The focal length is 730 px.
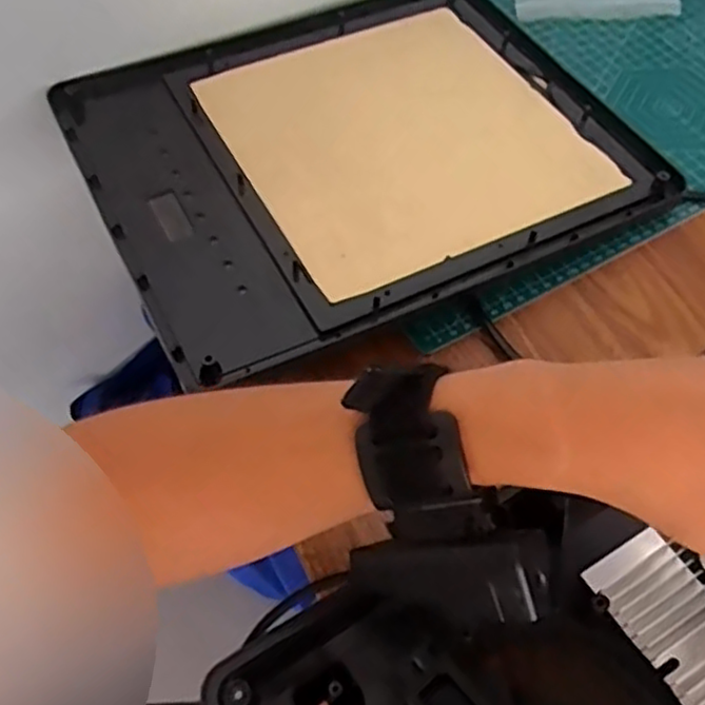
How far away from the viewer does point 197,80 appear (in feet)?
1.73

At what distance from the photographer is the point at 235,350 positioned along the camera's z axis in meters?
0.41

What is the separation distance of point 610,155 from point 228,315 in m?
0.28

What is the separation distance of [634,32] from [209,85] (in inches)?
13.38

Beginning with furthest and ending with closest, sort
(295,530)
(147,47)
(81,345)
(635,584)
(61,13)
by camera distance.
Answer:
(81,345) → (147,47) → (61,13) → (635,584) → (295,530)

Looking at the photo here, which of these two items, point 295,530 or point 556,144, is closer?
point 295,530

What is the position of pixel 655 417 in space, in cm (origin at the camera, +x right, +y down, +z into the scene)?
(9.4, 2.0, 22.9)

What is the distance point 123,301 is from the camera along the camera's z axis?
2.485 feet

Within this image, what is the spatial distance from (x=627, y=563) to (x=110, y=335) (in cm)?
57.3

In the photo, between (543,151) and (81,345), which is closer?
(543,151)

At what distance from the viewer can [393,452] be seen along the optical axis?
24.5 centimetres

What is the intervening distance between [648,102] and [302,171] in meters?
0.27

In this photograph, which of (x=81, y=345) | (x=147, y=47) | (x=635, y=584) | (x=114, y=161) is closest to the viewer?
(x=635, y=584)

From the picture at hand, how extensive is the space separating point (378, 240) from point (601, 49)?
278 mm

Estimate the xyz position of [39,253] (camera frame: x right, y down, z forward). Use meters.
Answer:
(-0.284, -0.090, 0.647)

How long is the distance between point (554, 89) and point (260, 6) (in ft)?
0.85

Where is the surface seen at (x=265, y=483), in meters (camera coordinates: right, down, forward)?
(-0.033, 0.049, 0.270)

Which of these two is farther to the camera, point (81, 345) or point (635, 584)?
point (81, 345)

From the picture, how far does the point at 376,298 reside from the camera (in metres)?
0.42

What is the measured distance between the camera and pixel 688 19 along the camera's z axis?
0.59 m

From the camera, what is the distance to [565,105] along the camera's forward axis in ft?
1.72

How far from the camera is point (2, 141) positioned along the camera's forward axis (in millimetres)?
535

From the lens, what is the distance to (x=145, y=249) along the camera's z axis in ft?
1.47
